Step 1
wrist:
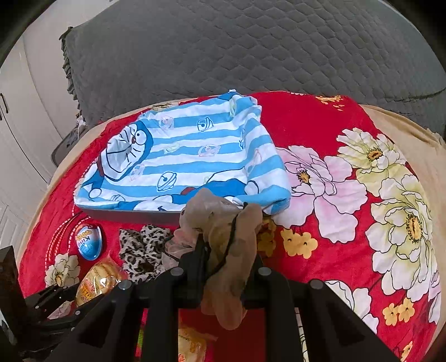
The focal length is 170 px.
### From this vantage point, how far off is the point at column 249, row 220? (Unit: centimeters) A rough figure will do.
10

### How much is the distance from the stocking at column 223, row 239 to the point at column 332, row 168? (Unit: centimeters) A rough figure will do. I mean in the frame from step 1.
21

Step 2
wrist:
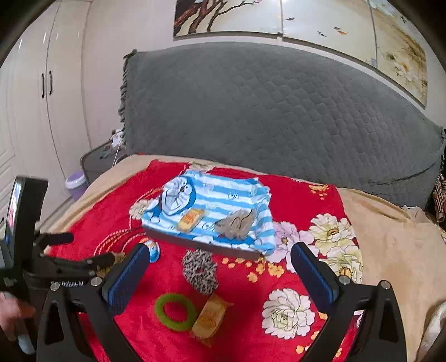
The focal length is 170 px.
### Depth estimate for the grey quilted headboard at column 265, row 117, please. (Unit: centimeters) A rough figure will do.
65

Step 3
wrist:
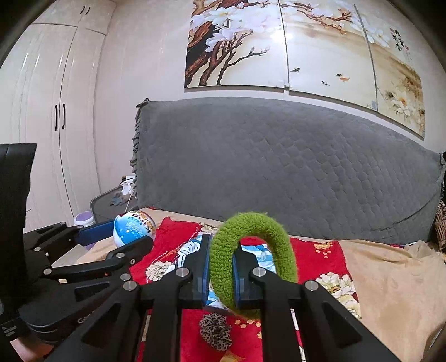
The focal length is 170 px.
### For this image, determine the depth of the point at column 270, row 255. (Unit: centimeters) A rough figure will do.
50

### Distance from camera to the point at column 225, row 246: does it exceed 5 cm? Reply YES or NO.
YES

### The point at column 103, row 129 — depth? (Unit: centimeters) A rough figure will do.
120

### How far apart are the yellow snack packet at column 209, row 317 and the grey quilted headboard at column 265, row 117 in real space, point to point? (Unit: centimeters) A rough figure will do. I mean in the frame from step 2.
71

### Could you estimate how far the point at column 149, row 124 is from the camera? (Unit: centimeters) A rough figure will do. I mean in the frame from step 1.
34

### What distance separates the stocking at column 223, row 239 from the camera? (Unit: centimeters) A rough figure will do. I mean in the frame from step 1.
9

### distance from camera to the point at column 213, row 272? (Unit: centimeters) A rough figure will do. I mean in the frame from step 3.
9

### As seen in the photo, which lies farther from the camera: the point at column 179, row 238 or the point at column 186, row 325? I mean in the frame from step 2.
point at column 179, row 238

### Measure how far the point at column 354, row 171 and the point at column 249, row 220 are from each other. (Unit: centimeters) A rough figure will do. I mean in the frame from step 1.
21

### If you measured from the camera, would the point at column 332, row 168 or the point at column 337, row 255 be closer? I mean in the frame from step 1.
point at column 337, row 255

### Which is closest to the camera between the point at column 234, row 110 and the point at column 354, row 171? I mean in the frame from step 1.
point at column 354, row 171

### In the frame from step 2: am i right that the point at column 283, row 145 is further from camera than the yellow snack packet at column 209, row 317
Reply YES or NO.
YES

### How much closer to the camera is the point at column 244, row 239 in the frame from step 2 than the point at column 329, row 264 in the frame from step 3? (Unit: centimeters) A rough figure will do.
8

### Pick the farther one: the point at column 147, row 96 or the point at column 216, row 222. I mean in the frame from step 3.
point at column 147, row 96

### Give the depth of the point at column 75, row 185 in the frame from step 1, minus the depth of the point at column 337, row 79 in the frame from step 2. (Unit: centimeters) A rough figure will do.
-19

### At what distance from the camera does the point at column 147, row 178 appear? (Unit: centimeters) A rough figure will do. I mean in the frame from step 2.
62

